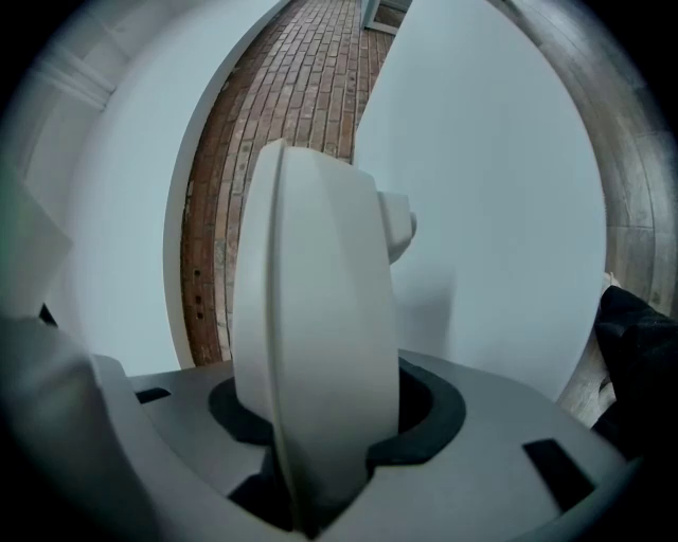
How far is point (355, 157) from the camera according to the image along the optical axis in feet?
1.724

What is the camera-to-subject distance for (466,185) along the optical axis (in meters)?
0.097

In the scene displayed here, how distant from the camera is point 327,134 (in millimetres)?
550

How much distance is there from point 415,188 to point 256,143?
70.1 cm

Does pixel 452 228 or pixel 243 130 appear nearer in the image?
pixel 452 228

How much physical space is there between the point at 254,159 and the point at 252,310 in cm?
74.0

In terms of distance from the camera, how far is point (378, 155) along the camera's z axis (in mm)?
293

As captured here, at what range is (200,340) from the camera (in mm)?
593

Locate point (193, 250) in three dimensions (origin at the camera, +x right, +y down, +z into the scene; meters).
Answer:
(-0.614, -0.079, 0.548)

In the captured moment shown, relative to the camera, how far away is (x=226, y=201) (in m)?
0.543

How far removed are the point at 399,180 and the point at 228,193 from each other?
0.651m

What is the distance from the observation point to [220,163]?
1.695ft

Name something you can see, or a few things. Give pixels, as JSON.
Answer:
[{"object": "telephone", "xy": [313, 350]}, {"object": "tabletop", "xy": [499, 212]}]

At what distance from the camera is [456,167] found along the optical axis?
0.105m

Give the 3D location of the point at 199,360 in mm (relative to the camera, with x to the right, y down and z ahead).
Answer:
(-701, 471, 602)

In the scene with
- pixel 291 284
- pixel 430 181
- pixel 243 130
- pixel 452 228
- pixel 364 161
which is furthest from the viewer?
pixel 243 130

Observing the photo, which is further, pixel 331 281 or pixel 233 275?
pixel 233 275

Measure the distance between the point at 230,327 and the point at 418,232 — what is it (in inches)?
30.34
